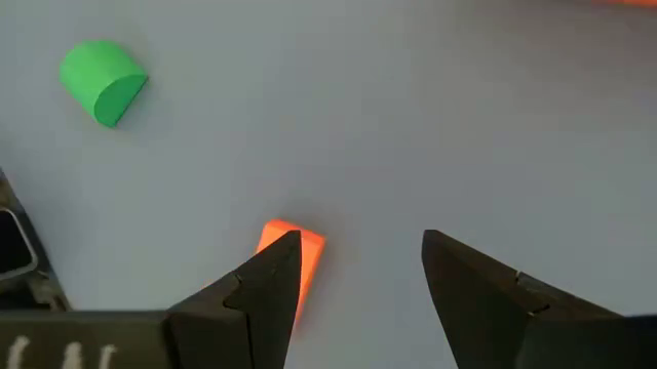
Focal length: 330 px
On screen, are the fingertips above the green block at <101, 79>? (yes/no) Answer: No.
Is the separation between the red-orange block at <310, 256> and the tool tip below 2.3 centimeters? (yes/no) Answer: No.
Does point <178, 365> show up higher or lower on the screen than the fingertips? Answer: Lower.
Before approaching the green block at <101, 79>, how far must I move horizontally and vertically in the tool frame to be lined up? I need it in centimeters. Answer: 12.5 to the left and 4.8 up
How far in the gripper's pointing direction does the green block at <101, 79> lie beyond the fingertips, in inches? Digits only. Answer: 3.0
